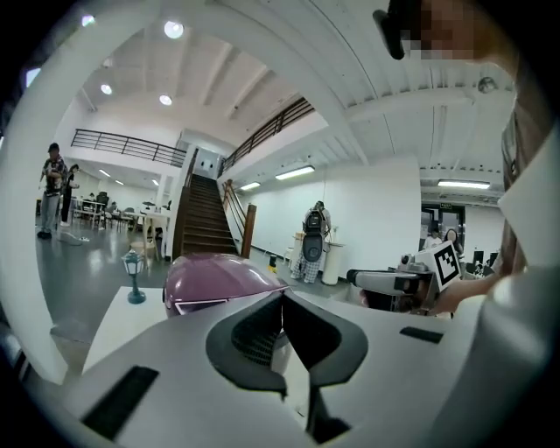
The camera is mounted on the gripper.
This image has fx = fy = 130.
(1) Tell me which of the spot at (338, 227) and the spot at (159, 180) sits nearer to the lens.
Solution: Between the spot at (338, 227) and the spot at (159, 180), the lens is nearest to the spot at (338, 227).
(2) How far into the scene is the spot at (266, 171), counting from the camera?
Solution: The distance between the lens and the spot at (266, 171) is 3.91 m.
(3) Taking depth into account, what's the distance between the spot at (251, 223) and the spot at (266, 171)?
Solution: distance from the spot at (251, 223) to the spot at (266, 171) is roughly 1.99 m
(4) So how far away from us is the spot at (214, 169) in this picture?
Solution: Looking through the camera, the spot at (214, 169) is about 7.03 m away.
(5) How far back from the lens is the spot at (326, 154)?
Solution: From where the picture was taken, the spot at (326, 154) is about 2.59 m away.
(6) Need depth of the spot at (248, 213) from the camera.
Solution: In this image, the depth of the spot at (248, 213) is roughly 2.80 m.
